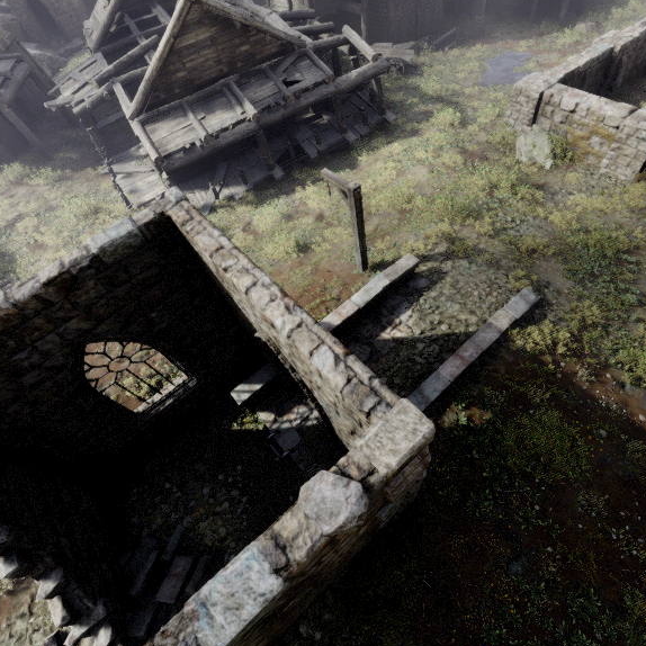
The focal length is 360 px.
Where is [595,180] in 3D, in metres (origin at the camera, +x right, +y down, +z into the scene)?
(10.56, -5.48, 13.68)

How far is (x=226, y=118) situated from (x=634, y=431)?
1756cm

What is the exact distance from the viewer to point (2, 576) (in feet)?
19.4

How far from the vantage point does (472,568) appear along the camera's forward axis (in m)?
6.51

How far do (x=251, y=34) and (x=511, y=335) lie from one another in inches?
647

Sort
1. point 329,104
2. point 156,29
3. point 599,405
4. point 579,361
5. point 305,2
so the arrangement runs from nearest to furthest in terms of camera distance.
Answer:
1. point 599,405
2. point 579,361
3. point 329,104
4. point 156,29
5. point 305,2

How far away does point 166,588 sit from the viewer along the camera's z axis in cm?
722

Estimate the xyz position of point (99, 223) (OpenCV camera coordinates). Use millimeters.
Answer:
(-10367, -4606, 17148)

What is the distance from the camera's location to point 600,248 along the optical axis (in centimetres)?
1107

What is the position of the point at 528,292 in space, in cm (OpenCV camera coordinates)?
(559, -83, 963)

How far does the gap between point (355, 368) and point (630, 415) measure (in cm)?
738

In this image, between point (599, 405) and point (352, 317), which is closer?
point (599, 405)

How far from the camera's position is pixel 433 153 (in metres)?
15.7

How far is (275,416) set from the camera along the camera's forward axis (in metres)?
9.51

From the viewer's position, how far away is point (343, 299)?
12.0 m

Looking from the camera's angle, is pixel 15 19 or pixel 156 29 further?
pixel 15 19

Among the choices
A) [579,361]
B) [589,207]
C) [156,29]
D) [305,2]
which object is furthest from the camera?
[305,2]

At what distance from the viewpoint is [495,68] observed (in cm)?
2204

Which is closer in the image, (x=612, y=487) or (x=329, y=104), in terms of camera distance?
(x=612, y=487)

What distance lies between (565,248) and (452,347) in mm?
5429

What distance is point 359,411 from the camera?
386cm

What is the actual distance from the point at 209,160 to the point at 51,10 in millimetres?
33608

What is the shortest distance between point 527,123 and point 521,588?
675 inches
